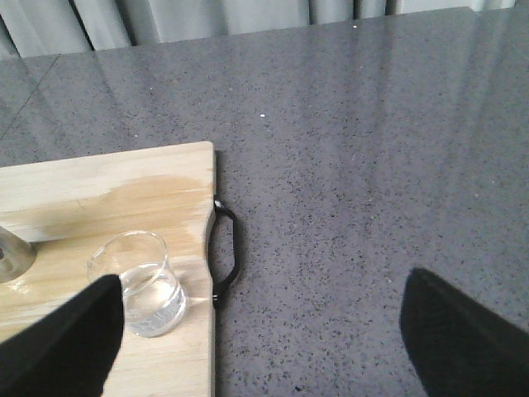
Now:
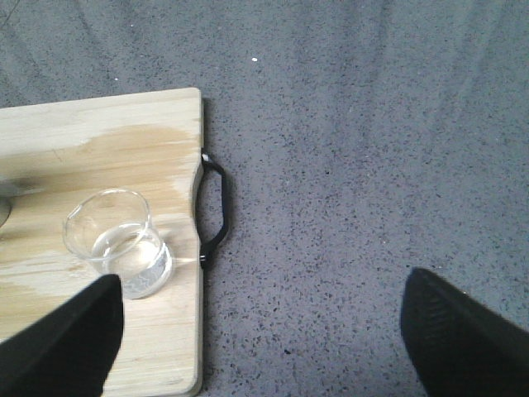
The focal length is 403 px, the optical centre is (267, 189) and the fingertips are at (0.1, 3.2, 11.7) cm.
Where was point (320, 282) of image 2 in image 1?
[328, 320]
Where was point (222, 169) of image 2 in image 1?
[233, 214]
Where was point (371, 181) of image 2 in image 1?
[375, 223]
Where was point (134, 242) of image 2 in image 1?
[151, 281]
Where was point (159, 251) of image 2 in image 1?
[175, 290]
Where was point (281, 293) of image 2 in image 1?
[291, 331]
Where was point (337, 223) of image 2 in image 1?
[344, 263]
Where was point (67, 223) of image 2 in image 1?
[91, 263]
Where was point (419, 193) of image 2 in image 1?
[421, 234]
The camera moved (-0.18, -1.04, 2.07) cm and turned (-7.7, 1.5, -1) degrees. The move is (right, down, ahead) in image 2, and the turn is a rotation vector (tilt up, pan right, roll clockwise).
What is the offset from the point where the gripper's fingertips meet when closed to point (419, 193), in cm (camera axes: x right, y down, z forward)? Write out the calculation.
In image 1: (421, 234)
Lens distortion: small
Without the rotation = (421, 234) rotated by (7.7, -1.5, 1) degrees = (408, 182)
Disparity in x = 408 − 419 = -11 px
Pixels from centre = 408 − 267 = 141 px
Depth = (focal length × move right − pixels from centre × move ahead) / disparity = (403 × (-0.18) − 141 × 2.07) / (-11) = (-72.54 − 291.87) / (-11) = -364.41 / (-11) = 33.1 cm
Right of the camera = (x − centre x) × depth / focal length = (419 − 267) × 33.1 / 403 = 12.5 cm
Down from the camera = (y − centre y) × depth / focal length = (193 − 189) × 33.1 / 403 = 0.3 cm
Offset = (right, down, depth) − fingertips = (12.5, 0.3, 33.1) − (0.1, 3.2, 11.7) = (12.4, -2.9, 21.4) cm
Between the fingers? no
